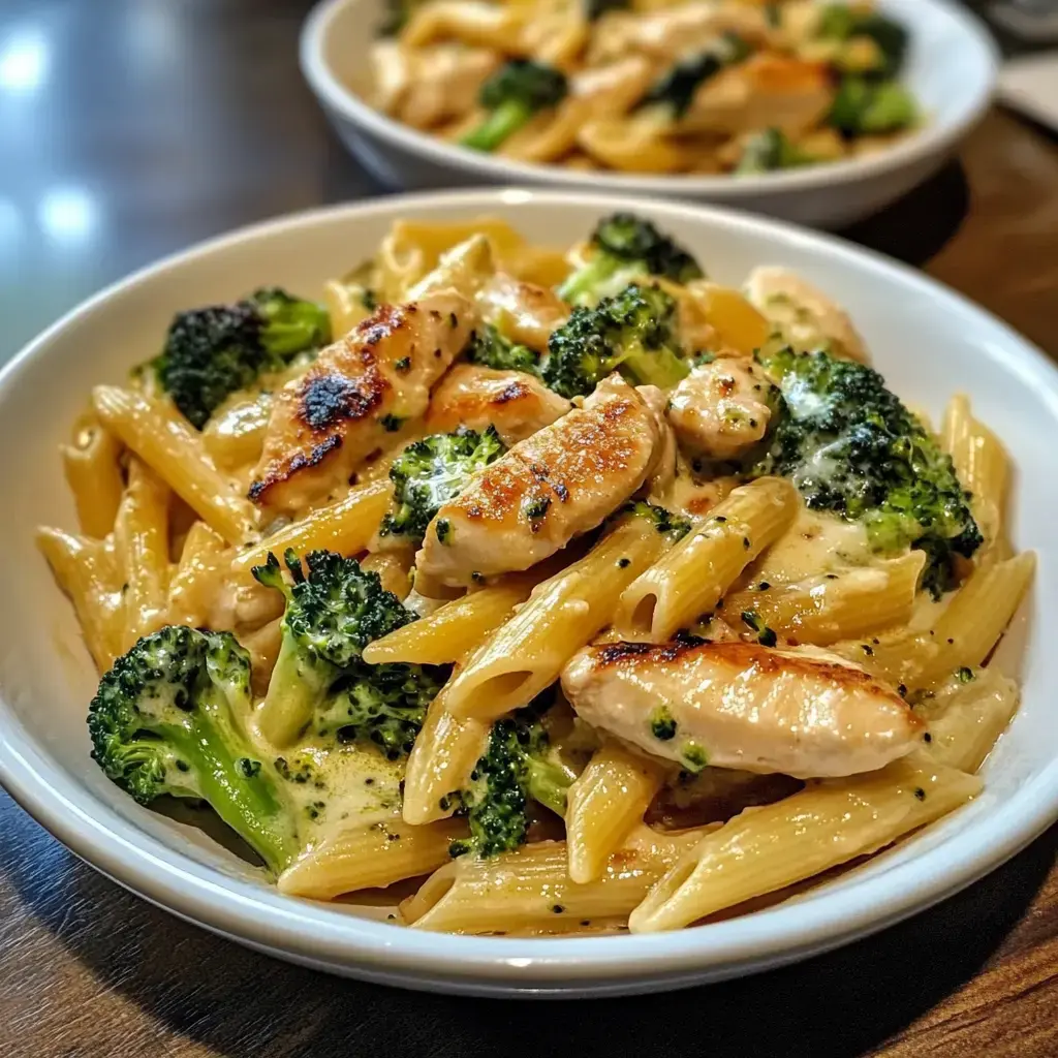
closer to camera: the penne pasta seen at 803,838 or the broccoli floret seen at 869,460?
The nearer to the camera, of the penne pasta seen at 803,838 and the broccoli floret seen at 869,460, is the penne pasta.
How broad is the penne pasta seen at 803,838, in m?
The penne pasta seen at 803,838 has a width of 0.012 m.
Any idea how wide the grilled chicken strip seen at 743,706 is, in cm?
Edge to edge, the grilled chicken strip seen at 743,706 spans 1.9 cm.
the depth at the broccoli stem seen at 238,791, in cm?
The broccoli stem seen at 238,791 has a depth from the camera of 27.1 cm.
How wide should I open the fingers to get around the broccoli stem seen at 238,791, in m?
The span of the broccoli stem seen at 238,791 from edge to edge is 0.010 m.
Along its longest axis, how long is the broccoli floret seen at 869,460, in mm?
The longest visible dimension of the broccoli floret seen at 869,460 is 50 mm.
